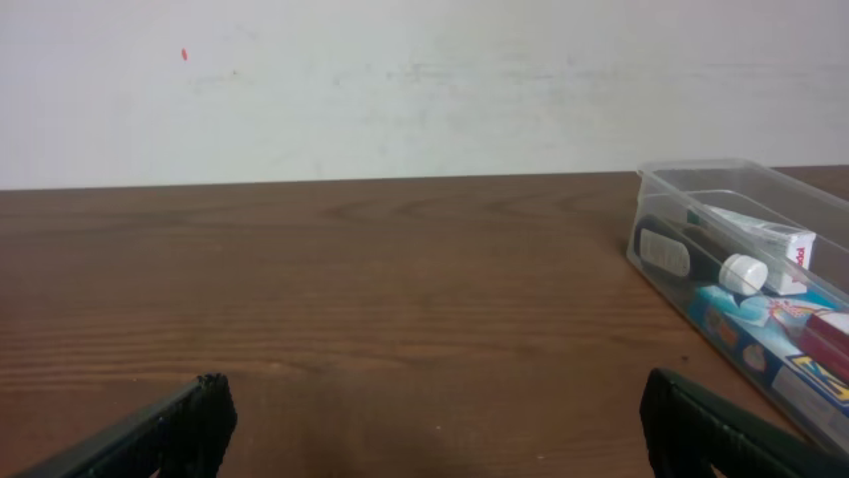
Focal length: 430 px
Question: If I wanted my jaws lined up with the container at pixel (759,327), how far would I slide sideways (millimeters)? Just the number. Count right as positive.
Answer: +243

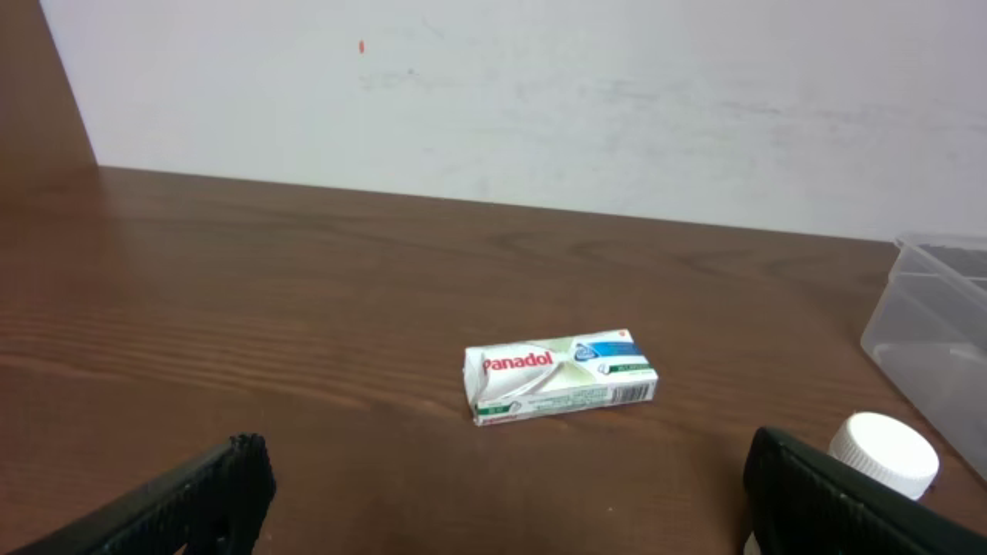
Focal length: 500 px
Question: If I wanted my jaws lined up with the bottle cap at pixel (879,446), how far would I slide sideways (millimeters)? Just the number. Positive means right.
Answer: +140

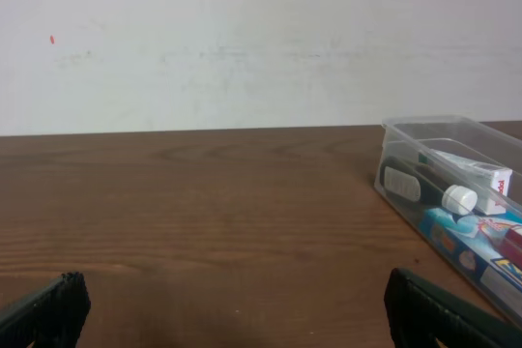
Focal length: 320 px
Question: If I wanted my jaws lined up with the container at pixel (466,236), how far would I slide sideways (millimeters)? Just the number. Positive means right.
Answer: +240

